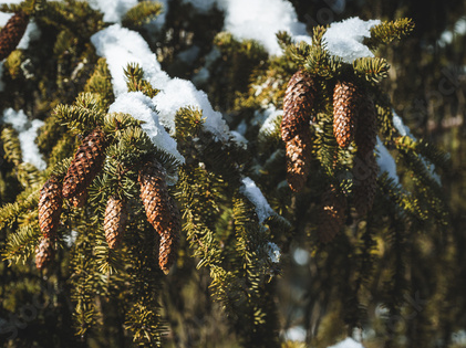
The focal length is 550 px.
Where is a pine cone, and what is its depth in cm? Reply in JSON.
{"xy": [169, 240], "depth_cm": 68.6}
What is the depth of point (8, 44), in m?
0.904
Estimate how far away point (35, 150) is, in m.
0.942
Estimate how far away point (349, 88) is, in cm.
76.3
